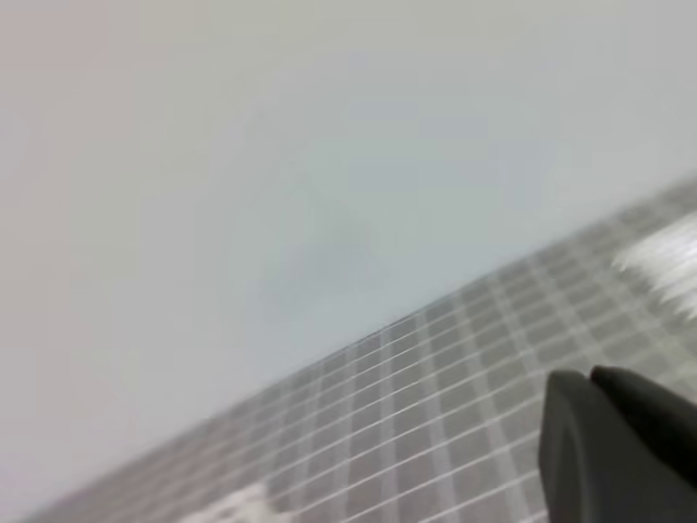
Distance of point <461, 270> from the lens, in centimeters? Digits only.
78
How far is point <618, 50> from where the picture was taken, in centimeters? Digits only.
67
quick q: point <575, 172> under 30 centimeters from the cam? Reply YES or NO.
NO
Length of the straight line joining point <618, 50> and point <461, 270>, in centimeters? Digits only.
28
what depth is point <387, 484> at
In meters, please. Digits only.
0.52
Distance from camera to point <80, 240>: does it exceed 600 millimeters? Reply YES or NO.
YES
